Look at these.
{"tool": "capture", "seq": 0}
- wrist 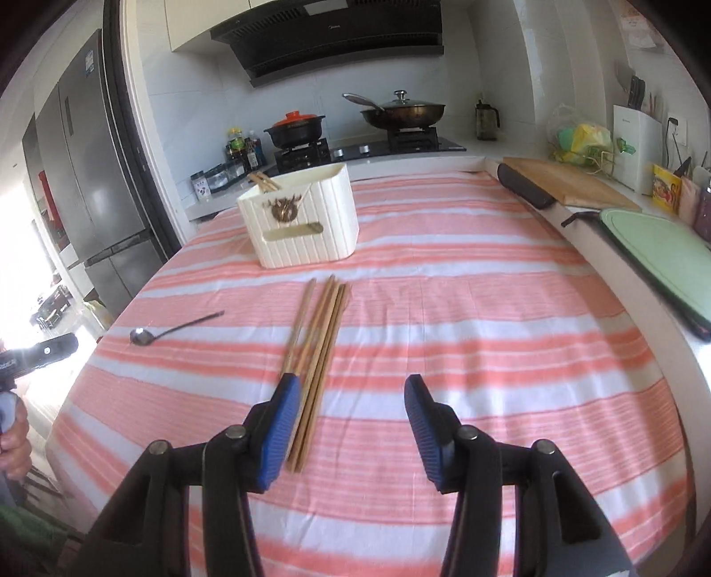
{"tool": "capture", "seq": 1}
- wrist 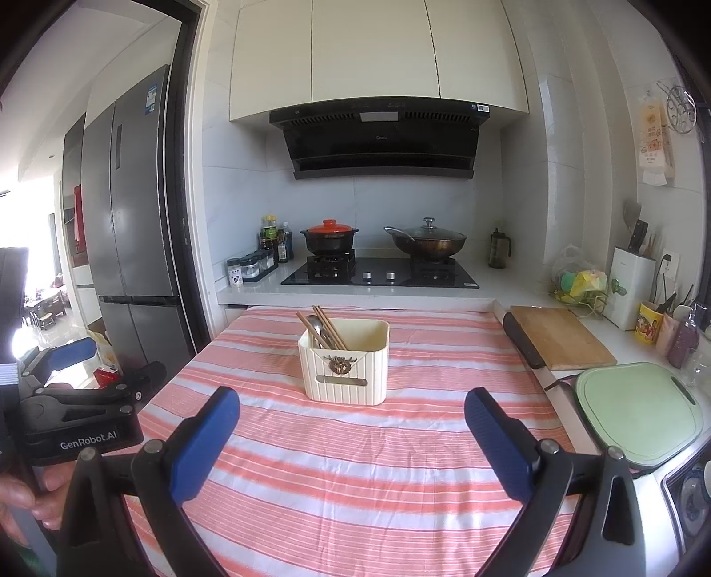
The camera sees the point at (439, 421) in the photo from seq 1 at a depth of 45.1 cm.
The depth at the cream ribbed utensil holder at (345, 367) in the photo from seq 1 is 47.7 cm.
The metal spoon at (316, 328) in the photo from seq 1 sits 56.6 cm from the camera.
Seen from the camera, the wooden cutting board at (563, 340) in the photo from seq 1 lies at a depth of 51.9 cm.
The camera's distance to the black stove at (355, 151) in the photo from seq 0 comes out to 85.8 cm.
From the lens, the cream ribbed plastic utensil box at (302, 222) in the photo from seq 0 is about 37.2 cm away.
